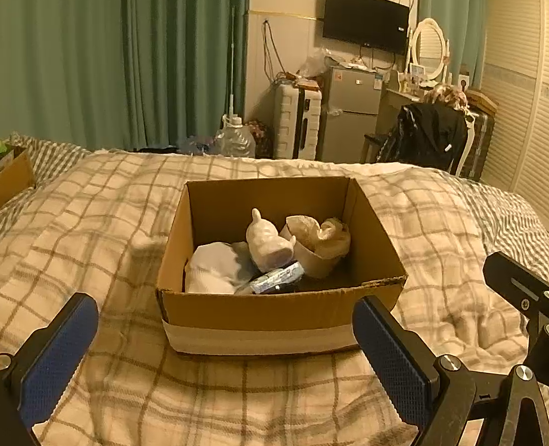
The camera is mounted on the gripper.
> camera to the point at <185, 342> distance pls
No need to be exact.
Somewhere near 26 centimeters.
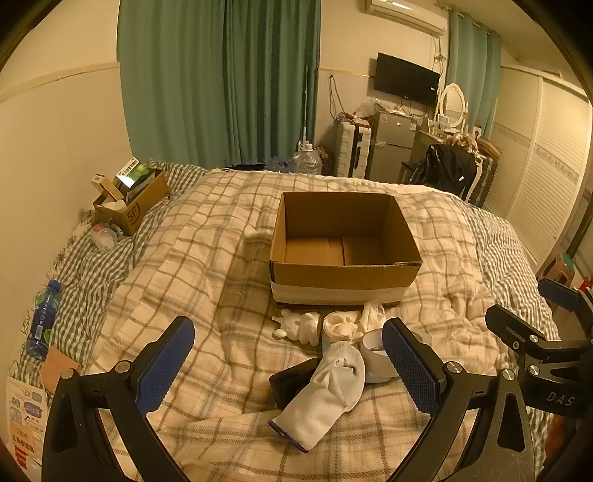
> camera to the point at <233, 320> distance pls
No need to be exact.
Somewhere near 31 centimeters.
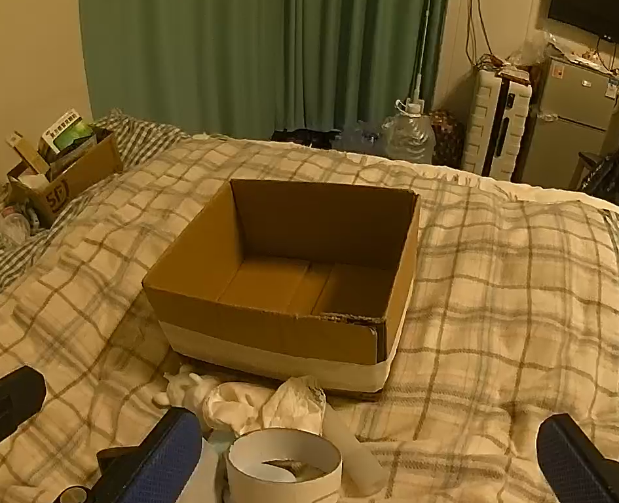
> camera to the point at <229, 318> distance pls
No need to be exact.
Somewhere near 33 centimeters.
